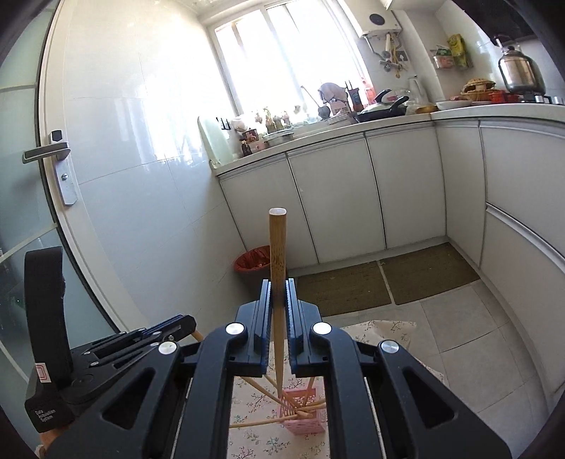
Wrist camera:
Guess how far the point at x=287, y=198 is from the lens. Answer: It's about 44.7 inches away.
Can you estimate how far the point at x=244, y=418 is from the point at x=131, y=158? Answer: roughly 33.8 inches
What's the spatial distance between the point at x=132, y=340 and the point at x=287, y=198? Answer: Estimated: 40.9 inches.
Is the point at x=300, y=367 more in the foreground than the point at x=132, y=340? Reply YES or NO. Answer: YES.
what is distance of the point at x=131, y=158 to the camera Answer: That's 23.7 inches.
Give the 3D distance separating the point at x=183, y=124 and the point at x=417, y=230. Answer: About 54.2 inches.
